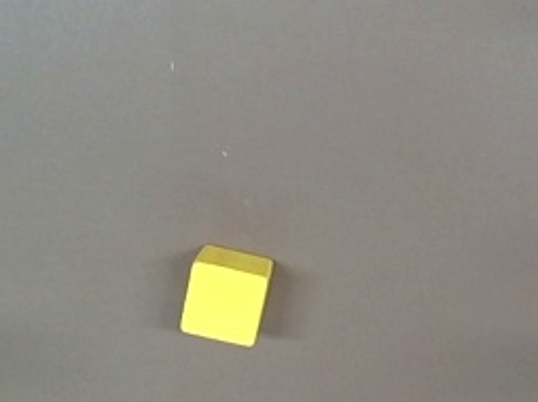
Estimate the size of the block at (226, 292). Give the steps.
True span ~ 6.3 cm
Edges: (216, 340), (236, 249)
Span in the image = sqrt((236 - 216)**2 + (340 - 249)**2) = 93 px
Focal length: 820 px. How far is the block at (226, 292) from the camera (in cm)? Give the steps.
Depth = focal length * true span / span in the image = 820 * 6.3 / 93 = 55.5 cm
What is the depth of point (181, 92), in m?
0.552
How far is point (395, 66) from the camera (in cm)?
55.0
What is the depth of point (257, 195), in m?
0.568
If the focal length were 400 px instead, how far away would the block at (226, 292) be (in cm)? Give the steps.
Depth = focal length * true span / span in the image = 400 * 6.3 / 93 = 27.1 cm
